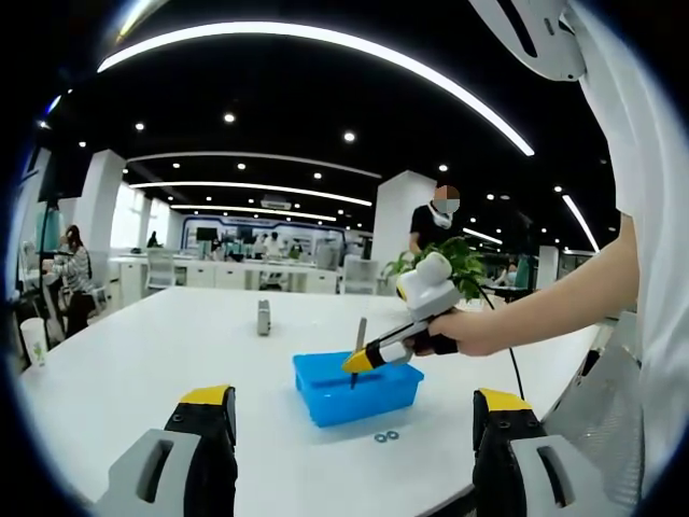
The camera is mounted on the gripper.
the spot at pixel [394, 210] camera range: 3.63 m.
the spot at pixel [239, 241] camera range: 5.02 m.
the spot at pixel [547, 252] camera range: 4.72 m.
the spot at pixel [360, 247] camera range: 5.32 m.
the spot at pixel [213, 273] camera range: 2.33 m.
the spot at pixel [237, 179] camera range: 4.26 m.
